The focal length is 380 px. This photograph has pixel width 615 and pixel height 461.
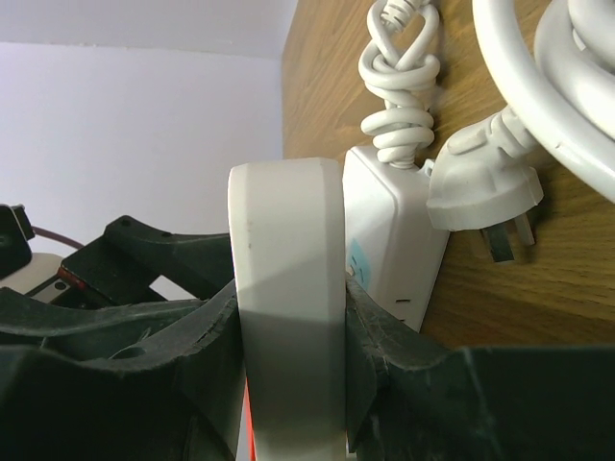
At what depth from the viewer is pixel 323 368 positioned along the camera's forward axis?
10.8cm

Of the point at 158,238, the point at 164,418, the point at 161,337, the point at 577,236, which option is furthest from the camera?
the point at 158,238

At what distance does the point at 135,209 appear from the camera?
0.70m

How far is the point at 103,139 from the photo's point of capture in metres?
0.69

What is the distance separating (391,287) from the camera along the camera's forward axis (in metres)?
0.19

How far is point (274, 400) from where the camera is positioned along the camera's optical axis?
112 mm

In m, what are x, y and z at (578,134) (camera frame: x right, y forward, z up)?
(0.044, 0.061, 0.016)

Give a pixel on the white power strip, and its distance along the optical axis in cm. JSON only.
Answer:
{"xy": [289, 230], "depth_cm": 9.9}

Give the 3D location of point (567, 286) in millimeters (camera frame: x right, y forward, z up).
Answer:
(78, 114, -16)

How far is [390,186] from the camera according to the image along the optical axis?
0.558 feet

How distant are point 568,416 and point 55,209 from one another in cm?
80.3

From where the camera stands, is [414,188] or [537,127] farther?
[414,188]

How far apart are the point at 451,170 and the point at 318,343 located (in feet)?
0.22

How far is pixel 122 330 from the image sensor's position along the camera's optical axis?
0.17 m

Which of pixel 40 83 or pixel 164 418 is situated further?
pixel 40 83

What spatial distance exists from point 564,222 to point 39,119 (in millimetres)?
814

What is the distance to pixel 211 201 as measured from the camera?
72.9 centimetres

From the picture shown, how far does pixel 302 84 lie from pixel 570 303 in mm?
460

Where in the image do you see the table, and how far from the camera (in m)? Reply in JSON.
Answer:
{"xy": [577, 279], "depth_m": 0.110}
